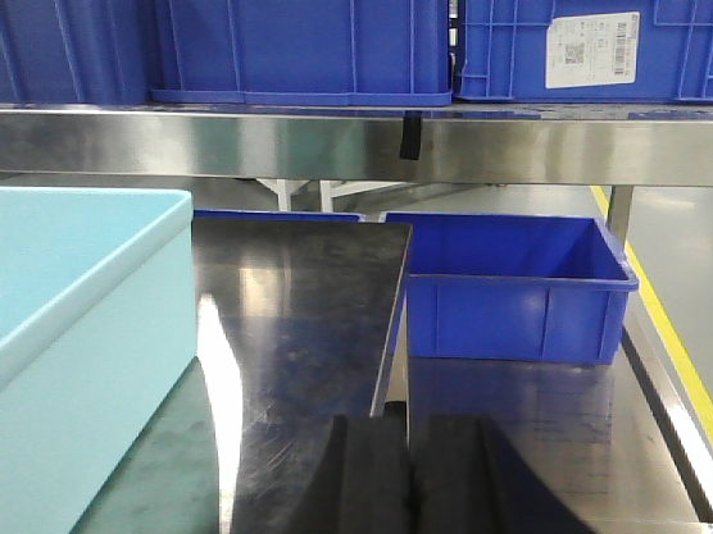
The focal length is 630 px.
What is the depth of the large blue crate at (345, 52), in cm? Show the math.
Real size ≈ 31.8 cm
Endpoints: (162, 52), (446, 52)
Size in pixels = 446 − 162 = 284 px
Distance from the camera = focal length × real size / size in pixels = 630 × 31.8 / 284 = 70.5 cm
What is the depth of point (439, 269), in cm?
135.4
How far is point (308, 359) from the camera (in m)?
0.385
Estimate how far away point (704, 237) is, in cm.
257.5
